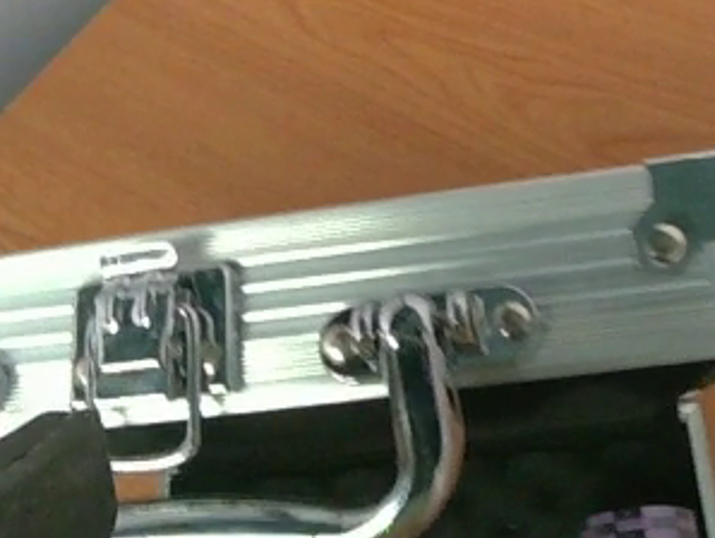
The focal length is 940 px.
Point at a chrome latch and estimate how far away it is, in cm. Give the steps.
Position in the image: (154, 320)
Edge pixels: (157, 243), (157, 469)
Apparent size = 469 − 243 = 226 px
Physical size ≈ 3.7 cm
Distance = focal length × physical size ÷ apparent size = 940 × 3.7 ÷ 226 = 15.4 cm
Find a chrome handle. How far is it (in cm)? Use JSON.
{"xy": [181, 536], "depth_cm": 13.6}
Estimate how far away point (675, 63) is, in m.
0.459
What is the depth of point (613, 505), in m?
0.335
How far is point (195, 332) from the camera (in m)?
0.155
